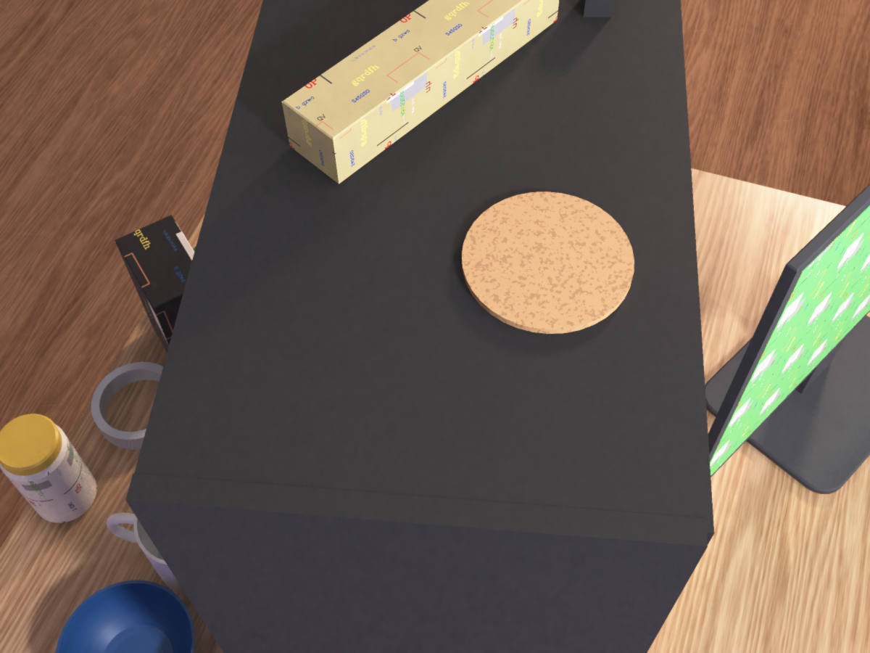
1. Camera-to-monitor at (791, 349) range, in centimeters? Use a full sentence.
The range from the camera to the monitor at (791, 349) is 77.9 cm.
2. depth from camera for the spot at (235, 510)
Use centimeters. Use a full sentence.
The z-distance from the camera to the spot at (235, 510) is 48.3 cm.
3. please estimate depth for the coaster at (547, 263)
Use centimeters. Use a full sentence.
Relative to the camera, the coaster at (547, 263) sits at a depth of 55.4 cm.
